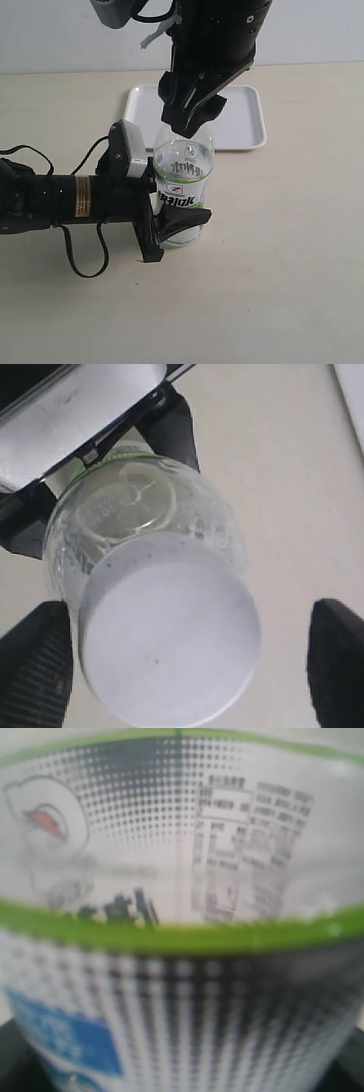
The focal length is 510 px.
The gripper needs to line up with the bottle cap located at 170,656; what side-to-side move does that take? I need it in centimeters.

Left 0.5 cm.

